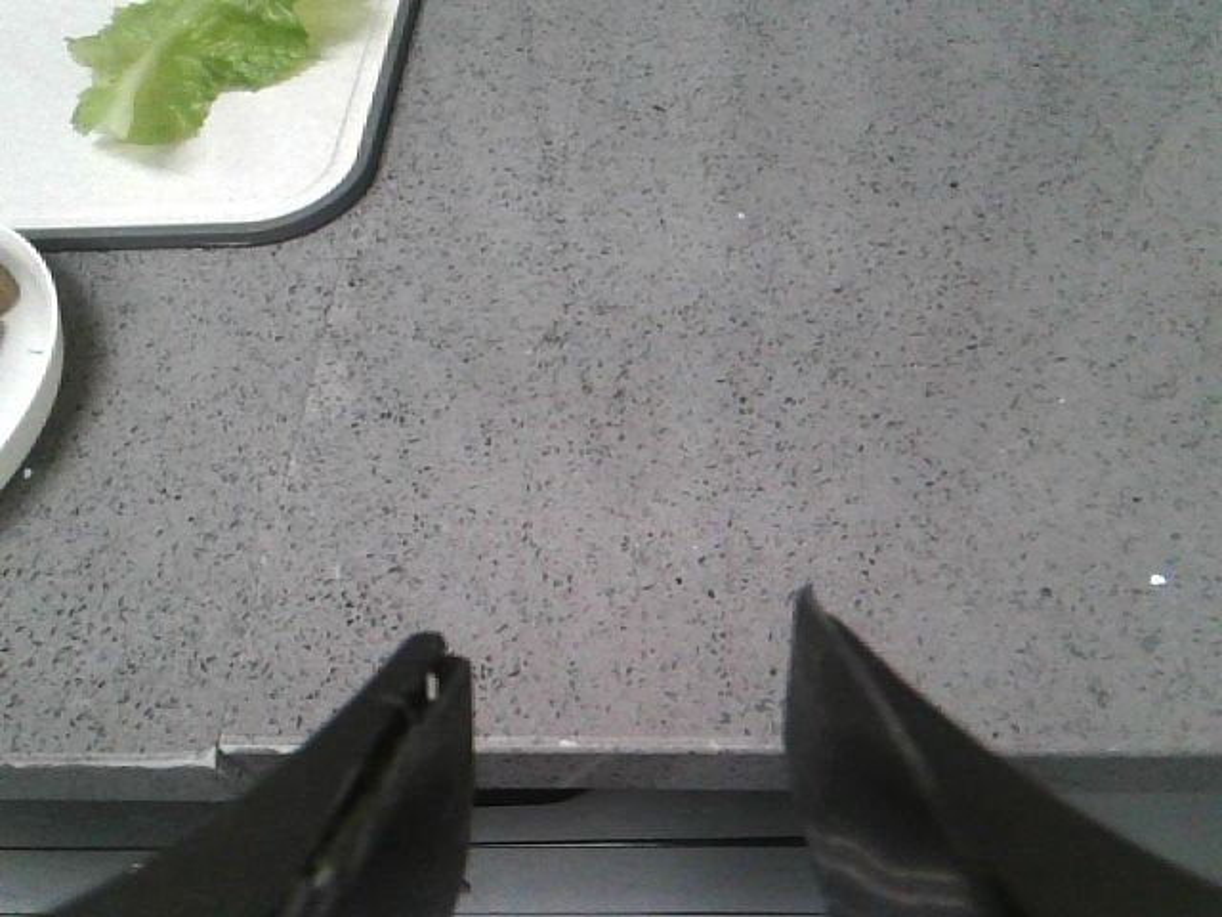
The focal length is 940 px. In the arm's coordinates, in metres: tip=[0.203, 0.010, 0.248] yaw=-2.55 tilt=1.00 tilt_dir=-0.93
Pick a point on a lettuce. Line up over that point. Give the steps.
Lettuce: pixel (167, 56)
Going straight down, the gripper lands: below the picture
Error right in the picture ≈ -0.200 m
Error up in the picture ≈ 0.332 m
Picture right, in the arm's axes = (cos(yaw), sin(yaw)) = (cos(-2.55), sin(-2.55)) = (-0.830, -0.558)
Picture up, in the arm's axes = (-sin(yaw), cos(yaw)) = (0.558, -0.830)
Move = error right · picture right + error up · picture up = -0.200 · (-0.830, -0.558) + 0.332 · (0.558, -0.830) = (0.351, -0.164) m
Target = tip + move = (0.203, 0.010) + (0.351, -0.164) = (0.554, -0.154) m
Distance to move = √(0.351² + (-0.164)²) = 0.387 m
Lined up before the move (within 0.02 m)? 0.387 ≥ 0.02, so no
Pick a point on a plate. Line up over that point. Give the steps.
Plate: pixel (31, 342)
Going straight down, the gripper lands: below the picture
Error right in the picture ≈ -0.216 m
Error up in the picture ≈ 0.184 m
Picture right, in the arm's axes = (cos(yaw), sin(yaw)) = (cos(-2.55), sin(-2.55)) = (-0.830, -0.558)
Picture up, in the arm's axes = (-sin(yaw), cos(yaw)) = (0.558, -0.830)
Move = error right · picture right + error up · picture up = -0.216 · (-0.830, -0.558) + 0.184 · (0.558, -0.830) = (0.282, -0.032) m
Target = tip + move = (0.203, 0.010) + (0.282, -0.032) = (0.485, -0.022) m
Distance to move = √(0.282² + (-0.032)²) = 0.284 m
Lined up before the move (within 0.02 m)? 0.284 ≥ 0.02, so no
